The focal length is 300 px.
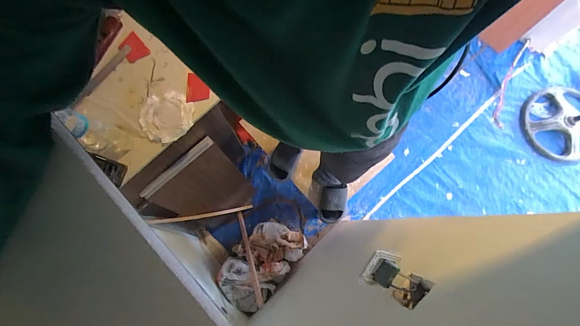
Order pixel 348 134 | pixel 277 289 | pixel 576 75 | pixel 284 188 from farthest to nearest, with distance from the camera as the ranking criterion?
1. pixel 576 75
2. pixel 284 188
3. pixel 277 289
4. pixel 348 134

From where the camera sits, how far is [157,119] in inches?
40.80

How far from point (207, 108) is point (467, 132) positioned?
1726 mm

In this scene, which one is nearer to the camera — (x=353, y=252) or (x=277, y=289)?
(x=353, y=252)

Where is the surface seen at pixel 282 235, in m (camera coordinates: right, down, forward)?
(-0.042, 0.386, 1.628)

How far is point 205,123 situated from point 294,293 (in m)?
0.893

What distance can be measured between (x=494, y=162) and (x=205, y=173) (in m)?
1.781

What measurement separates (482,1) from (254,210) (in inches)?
68.77

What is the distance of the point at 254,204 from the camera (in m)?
1.874

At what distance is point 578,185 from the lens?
77.21 inches

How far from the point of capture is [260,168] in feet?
6.351

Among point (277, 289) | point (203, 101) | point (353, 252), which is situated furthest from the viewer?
point (277, 289)

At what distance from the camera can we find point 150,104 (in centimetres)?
104.6

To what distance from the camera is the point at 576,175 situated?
1.974 metres

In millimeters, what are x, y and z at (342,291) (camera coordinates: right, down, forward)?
(218, 537, 1283)

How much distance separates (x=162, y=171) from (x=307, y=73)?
1.020 m

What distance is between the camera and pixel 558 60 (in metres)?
2.173

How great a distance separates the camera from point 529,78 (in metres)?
2.118

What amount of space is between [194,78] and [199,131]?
207 mm

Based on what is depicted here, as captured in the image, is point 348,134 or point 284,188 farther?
point 284,188

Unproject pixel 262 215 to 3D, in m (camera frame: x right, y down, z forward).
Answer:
(-0.170, 0.317, 1.850)

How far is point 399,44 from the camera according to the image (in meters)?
0.239
